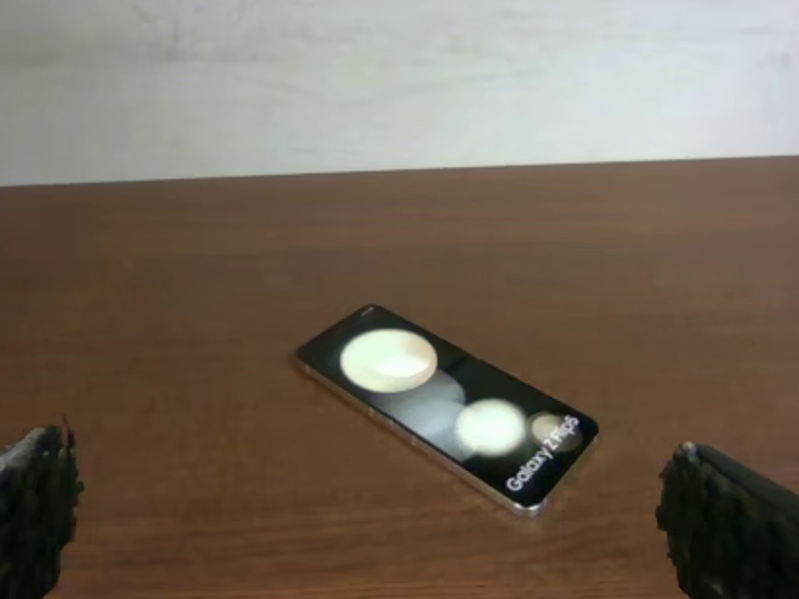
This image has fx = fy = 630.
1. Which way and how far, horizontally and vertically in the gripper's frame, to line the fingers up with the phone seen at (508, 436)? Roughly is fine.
It's 0.06 m right and 0.15 m down.
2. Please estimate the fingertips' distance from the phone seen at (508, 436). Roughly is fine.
About 0.24 m straight-line.
